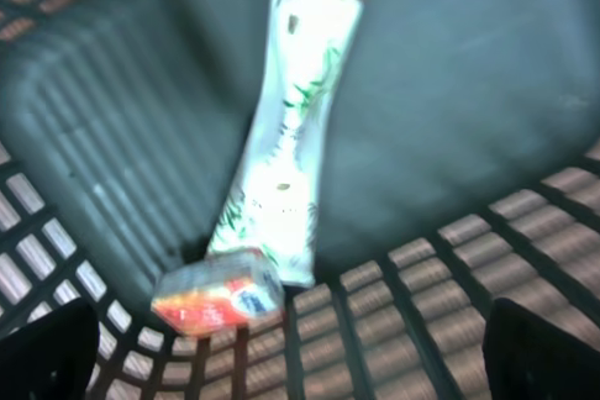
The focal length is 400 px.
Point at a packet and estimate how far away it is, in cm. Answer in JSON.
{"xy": [217, 294], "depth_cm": 25.0}
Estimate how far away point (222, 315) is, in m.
0.262
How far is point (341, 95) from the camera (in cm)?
26.6
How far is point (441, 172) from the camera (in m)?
0.276
